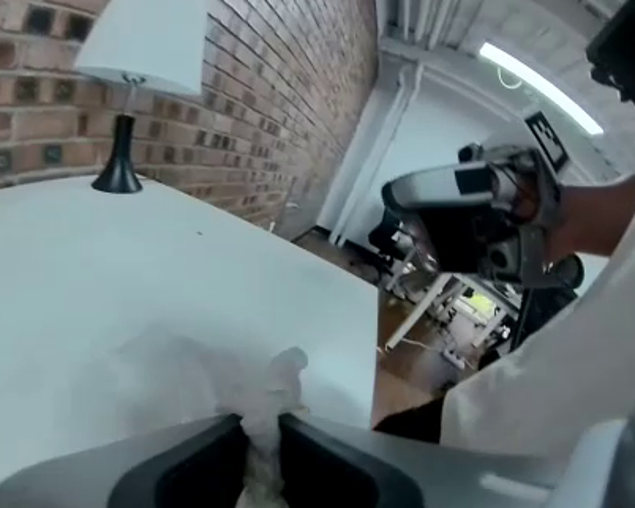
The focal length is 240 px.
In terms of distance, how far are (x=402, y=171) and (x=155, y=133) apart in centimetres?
300.0

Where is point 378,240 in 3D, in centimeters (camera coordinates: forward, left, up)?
(286.7, -70.3, 16.1)

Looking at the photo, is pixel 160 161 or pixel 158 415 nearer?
pixel 158 415

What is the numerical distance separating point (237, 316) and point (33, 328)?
0.165 metres

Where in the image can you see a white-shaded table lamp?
(141, 59)

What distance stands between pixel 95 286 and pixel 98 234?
0.106 metres

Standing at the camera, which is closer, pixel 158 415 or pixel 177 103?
pixel 158 415

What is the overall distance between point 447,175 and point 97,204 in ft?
1.404

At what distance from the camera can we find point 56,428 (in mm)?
53

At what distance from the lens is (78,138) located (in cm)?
30.4

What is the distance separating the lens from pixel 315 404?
6.12 inches

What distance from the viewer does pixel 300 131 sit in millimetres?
1421

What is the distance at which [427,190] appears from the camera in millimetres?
173

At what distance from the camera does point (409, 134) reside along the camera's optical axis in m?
2.887

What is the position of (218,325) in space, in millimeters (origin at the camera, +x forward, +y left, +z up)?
(178, 80, -59)

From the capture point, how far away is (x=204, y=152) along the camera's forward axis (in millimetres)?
708

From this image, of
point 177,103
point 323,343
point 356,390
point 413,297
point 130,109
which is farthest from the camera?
point 413,297

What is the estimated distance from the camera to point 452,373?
6.087 ft
